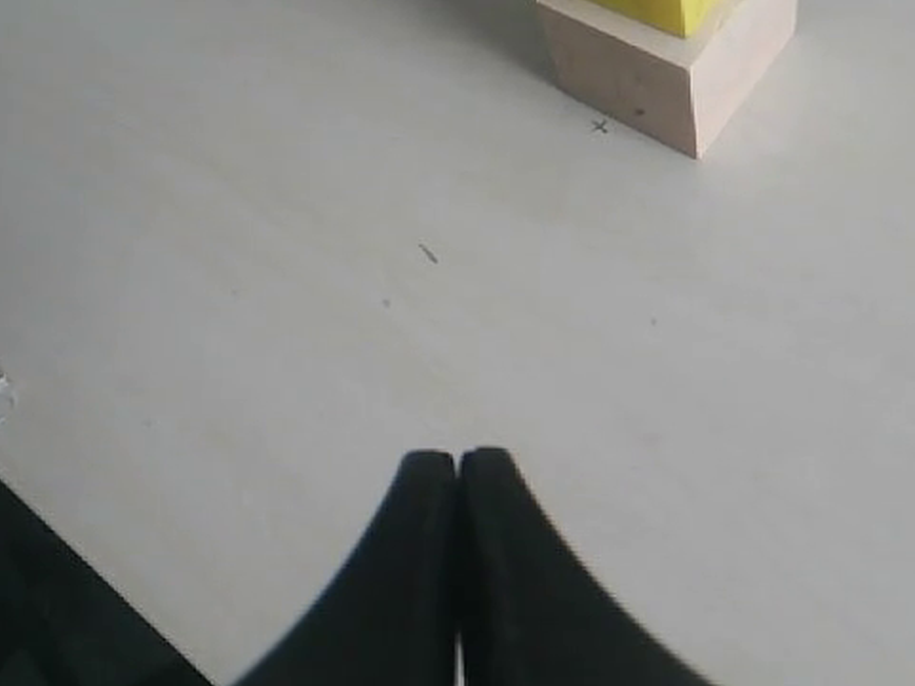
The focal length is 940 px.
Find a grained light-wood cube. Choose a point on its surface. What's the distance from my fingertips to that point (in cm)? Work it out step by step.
Where the fingertips would meet: at (458, 525), depth ≈ 12.0 cm
Grained light-wood cube: at (674, 88), depth ≈ 40.1 cm
Ahead = object depth − fingertip depth = 40.1 − 12.0 = 28.1 cm
Right of the fingertips ≈ 9.6 cm
Down from the fingertips ≈ -10.8 cm
Distance = √(ahead² + right² + down²) = √(28.1² + 9.6² + (-10.8)²) = 31.6 cm
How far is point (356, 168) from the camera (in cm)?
50.1
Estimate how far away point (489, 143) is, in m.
0.484
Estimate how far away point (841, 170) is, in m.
0.426
